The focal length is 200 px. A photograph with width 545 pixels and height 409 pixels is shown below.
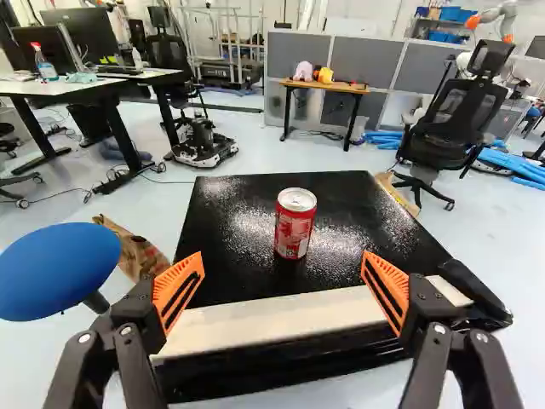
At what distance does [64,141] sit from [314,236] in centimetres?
370.9

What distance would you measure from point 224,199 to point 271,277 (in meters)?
0.21

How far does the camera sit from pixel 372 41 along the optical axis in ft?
7.64

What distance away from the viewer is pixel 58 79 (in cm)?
144.2

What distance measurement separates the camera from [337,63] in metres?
2.53

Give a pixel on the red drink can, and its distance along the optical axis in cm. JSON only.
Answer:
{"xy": [295, 228], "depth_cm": 29.0}

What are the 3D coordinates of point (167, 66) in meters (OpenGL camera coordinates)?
(-1.159, 1.503, -2.048)

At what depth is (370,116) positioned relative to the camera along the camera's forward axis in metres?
2.87

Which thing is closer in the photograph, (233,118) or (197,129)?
(197,129)

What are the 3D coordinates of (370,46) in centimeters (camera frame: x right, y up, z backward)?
(105.7, 196.5, -236.3)

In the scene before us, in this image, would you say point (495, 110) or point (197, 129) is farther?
point (197, 129)

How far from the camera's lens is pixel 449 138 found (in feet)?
4.94

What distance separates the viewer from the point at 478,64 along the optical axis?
3.730ft

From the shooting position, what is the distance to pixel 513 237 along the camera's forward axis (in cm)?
160.1

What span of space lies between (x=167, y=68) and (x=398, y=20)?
680.6 centimetres

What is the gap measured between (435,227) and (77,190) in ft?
10.05

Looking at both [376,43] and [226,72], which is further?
[226,72]

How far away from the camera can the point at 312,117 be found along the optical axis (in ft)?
10.07

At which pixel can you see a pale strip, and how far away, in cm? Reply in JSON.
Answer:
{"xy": [272, 320], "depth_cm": 25.6}
